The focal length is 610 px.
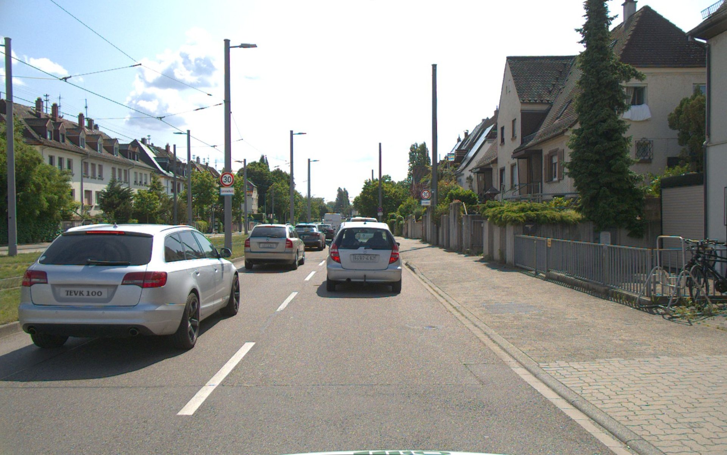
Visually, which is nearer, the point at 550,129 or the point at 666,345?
the point at 666,345

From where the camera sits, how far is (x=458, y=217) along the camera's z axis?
31.5m

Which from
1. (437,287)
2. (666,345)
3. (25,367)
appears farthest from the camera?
(437,287)

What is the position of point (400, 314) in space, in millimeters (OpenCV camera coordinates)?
(525, 1492, 10531)

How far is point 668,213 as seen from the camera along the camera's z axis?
19163mm

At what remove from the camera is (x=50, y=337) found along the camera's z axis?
6.22 metres

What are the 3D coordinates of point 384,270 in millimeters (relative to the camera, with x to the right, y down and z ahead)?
(332, 985, 13418)

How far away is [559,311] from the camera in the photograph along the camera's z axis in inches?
419

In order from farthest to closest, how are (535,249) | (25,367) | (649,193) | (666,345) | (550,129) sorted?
1. (550,129)
2. (649,193)
3. (535,249)
4. (666,345)
5. (25,367)

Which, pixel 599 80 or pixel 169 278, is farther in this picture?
pixel 599 80

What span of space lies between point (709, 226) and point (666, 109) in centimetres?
1293

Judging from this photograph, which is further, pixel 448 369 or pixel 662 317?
pixel 662 317

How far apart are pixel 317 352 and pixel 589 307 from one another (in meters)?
5.65

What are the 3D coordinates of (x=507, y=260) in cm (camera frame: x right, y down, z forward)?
(474, 119, 2099)

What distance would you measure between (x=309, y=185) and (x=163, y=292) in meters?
68.9

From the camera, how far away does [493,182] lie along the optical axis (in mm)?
43201

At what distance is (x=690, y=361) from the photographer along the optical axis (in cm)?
666

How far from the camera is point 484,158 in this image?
155ft

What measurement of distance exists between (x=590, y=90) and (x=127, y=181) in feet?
229

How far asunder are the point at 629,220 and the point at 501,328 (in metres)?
12.6

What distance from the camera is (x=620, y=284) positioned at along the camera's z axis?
11990 millimetres

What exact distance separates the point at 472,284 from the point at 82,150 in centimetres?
6062

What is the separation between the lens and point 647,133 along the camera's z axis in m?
27.5
